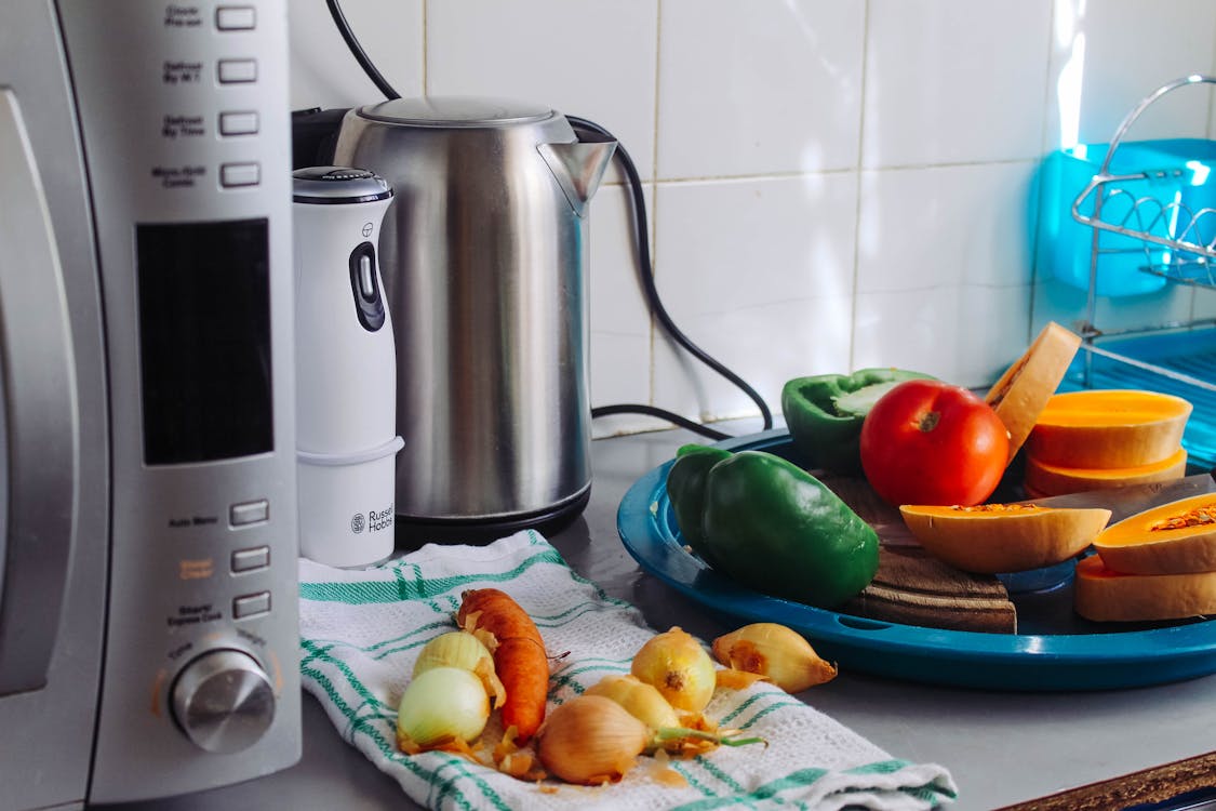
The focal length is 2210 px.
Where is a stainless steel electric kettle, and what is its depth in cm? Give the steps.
Location: (483, 305)
Edges: (468, 97), (502, 531)
Apparent size = sqrt((502 - 468)^2 + (531 - 97)^2) = 435 px
Physical size ≈ 23.1 cm
Depth = focal length * physical size / apparent size = 2210 * 23.1 / 435 = 117.4 cm
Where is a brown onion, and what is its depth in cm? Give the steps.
Location: (591, 741)
Edges: (536, 745), (650, 735)
Apparent size = sqrt((650 - 536)^2 + (745 - 735)^2) = 114 px
Physical size ≈ 4.9 cm
Depth = focal length * physical size / apparent size = 2210 * 4.9 / 114 = 95.0 cm
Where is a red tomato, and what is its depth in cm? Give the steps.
Location: (933, 446)
Edges: (862, 437), (1009, 453)
Apparent size = sqrt((1009 - 862)^2 + (453 - 437)^2) = 148 px
Physical size ≈ 8.1 cm
Depth = focal length * physical size / apparent size = 2210 * 8.1 / 148 = 121.0 cm
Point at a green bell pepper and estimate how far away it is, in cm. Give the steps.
Location: (775, 527)
Edges: (670, 470), (872, 577)
Apparent size = sqrt((872 - 670)^2 + (577 - 470)^2) = 229 px
Physical size ≈ 11.2 cm
Depth = focal length * physical size / apparent size = 2210 * 11.2 / 229 = 108.1 cm
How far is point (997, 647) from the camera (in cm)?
102.8
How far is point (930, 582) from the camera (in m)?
1.104
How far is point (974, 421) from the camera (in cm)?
120.5
